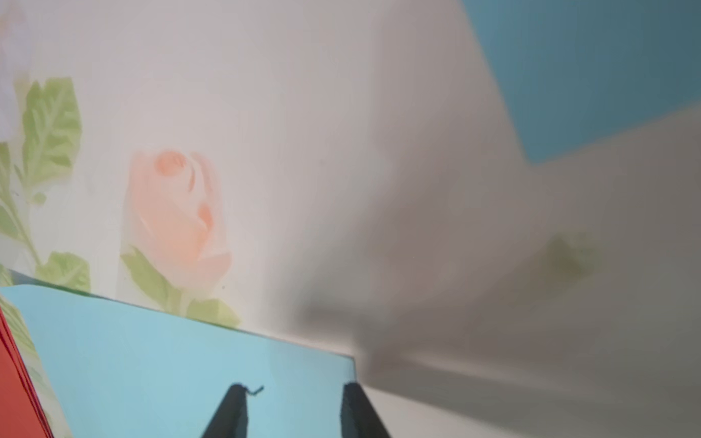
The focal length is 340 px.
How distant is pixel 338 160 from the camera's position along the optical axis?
0.289 feet

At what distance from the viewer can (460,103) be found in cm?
7.6

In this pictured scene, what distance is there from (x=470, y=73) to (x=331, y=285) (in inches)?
2.48

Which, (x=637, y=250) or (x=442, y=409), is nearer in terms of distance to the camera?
(x=637, y=250)

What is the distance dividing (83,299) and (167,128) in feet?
0.36

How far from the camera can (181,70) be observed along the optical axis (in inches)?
3.57

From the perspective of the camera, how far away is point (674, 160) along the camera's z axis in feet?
0.23

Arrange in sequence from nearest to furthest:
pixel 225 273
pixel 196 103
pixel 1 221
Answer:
pixel 196 103 → pixel 225 273 → pixel 1 221

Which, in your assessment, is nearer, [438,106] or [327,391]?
[438,106]

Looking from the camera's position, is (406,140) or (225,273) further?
(225,273)

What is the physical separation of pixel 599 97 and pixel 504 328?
0.171 feet

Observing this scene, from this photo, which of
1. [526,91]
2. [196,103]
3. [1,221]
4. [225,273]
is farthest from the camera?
[1,221]

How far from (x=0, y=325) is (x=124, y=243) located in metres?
0.17

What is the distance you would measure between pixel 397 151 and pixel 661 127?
0.150 feet

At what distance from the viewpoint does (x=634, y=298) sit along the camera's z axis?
8.2 cm

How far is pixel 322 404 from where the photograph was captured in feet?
0.40

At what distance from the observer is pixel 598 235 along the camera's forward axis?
0.08m

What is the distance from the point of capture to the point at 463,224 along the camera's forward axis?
86 mm

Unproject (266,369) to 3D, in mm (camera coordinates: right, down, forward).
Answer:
(-32, 52, 126)

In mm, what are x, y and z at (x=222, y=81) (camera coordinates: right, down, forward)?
(-36, -36, 88)

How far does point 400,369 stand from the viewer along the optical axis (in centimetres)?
10.7

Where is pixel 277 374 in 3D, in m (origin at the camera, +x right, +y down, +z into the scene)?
(-0.027, 0.053, 0.125)

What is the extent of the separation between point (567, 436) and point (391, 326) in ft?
0.16
